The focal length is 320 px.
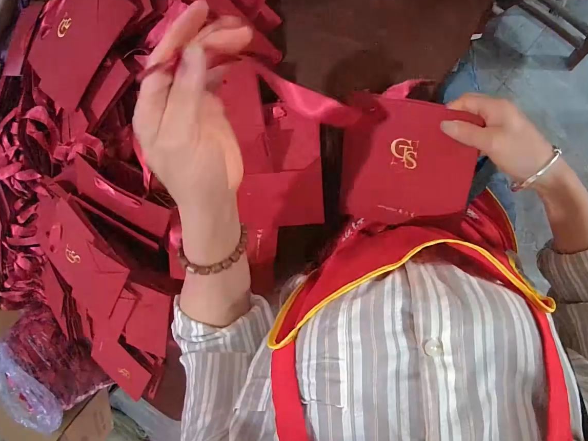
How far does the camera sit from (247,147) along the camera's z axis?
13.73 inches

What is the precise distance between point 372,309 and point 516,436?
117mm

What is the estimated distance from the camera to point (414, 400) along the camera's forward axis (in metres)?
0.140

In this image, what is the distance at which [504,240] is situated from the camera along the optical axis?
35.4 cm

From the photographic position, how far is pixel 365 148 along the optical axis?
309 millimetres

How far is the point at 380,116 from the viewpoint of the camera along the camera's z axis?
0.288 m

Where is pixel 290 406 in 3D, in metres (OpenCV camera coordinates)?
(-0.008, 0.110, 0.165)

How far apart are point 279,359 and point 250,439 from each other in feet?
0.205

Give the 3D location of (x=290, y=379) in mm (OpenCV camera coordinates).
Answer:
(-6, 97, 178)

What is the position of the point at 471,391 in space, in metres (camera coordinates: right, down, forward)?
(0.092, 0.094, 0.133)

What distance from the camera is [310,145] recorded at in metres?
0.331

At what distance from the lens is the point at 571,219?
198 millimetres

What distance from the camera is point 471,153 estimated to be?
9.95 inches

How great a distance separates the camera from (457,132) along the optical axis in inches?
9.52
